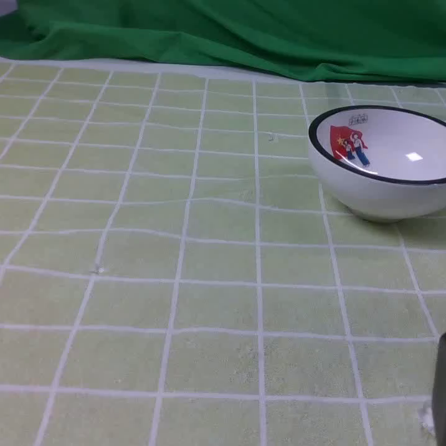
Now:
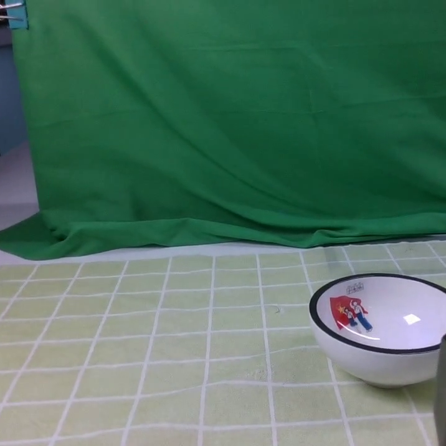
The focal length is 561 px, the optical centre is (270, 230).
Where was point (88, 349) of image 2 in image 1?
[67, 152]
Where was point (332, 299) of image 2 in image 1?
[332, 128]
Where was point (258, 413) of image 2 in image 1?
[243, 232]
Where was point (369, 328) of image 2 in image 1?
[366, 164]
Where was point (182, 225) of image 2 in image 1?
[174, 40]
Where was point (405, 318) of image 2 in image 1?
[408, 156]
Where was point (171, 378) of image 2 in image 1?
[154, 190]
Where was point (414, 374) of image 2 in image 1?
[410, 207]
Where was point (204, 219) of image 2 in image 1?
[198, 36]
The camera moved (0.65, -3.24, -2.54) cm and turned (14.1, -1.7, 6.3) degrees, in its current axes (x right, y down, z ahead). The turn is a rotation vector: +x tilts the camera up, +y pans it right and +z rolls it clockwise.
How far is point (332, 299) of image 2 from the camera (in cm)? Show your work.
Same point in image 1: (332, 128)
Lens distortion: small
With the camera's turn undone = (332, 128) rotated by (-14.1, 1.7, -6.3) degrees = (344, 260)
Parallax in y = 260 - 299 = -39 px
Pixels from centre = 260 - 230 = 30 px
Depth = (focal length * move down - pixels from centre * move ahead) / parallax = (561 * (-3.24) - 30 * (-2.54)) / (-39) = (-1817.64 - (-76.2)) / (-39) = -1741.44 / (-39) = 44.7 cm
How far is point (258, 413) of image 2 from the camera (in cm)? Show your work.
Same point in image 1: (243, 232)
Lens distortion: small
With the camera's turn undone = (243, 232) rotated by (-14.1, 1.7, -6.3) degrees = (267, 375)
Parallax in y = 375 - 413 = -38 px
Pixels from centre = 375 - 230 = 145 px
Depth = (focal length * move down - pixels from centre * move ahead) / parallax = (561 * (-3.24) - 145 * (-2.54)) / (-38) = (-1817.64 - (-368.3)) / (-38) = -1449.34 / (-38) = 38.1 cm
